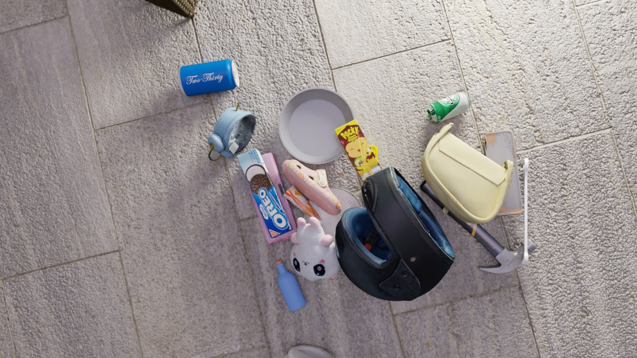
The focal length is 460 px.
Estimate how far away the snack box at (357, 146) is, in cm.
115.1
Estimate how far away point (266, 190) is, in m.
1.122
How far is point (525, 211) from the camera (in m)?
1.125
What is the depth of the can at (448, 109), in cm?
117.9
